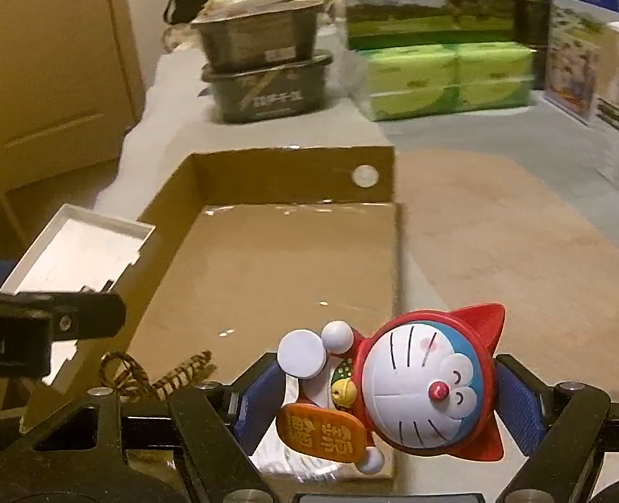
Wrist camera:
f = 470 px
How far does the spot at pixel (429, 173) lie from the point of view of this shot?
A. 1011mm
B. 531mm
B
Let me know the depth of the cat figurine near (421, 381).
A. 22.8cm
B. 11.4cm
B
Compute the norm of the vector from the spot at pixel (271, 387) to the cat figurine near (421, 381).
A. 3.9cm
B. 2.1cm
A
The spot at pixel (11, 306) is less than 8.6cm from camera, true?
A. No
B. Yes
A
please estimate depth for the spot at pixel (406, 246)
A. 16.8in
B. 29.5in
A
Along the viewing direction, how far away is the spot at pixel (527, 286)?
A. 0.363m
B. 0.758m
A
